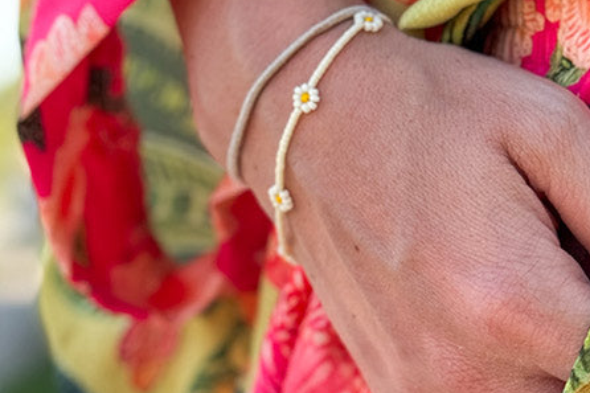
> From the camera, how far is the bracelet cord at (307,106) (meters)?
roughly 0.509 meters
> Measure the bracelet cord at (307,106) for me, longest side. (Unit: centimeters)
roughly 6.2 centimeters
